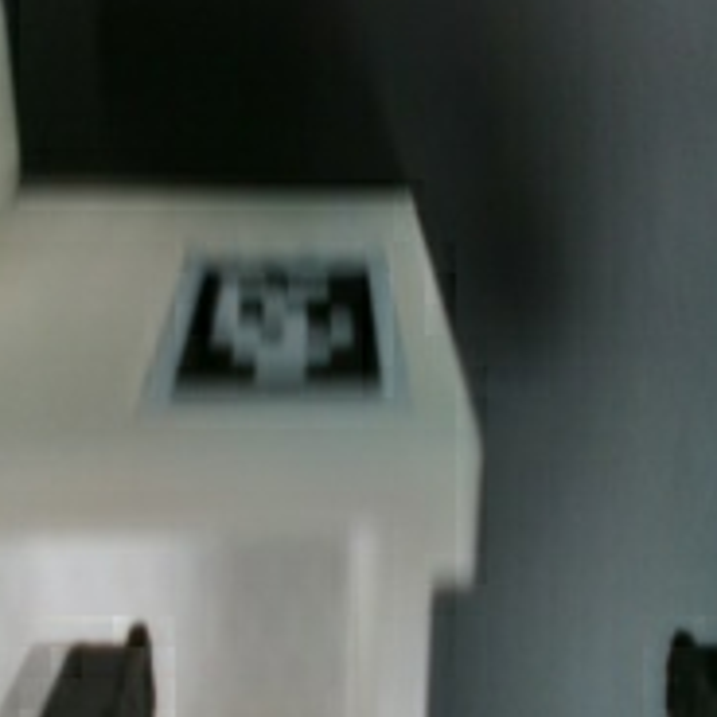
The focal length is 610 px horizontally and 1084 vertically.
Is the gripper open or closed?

It looks open.

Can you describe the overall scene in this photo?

A blurry close-up shows the corner of a white, furniture-like object with a square black-and-white patterned marker on its top surface. The background to the right is a plain dark grey, with a darker area along the top. Dark gripper tips poke into the bottom left and bottom right of the view.

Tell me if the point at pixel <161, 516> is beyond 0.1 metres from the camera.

no

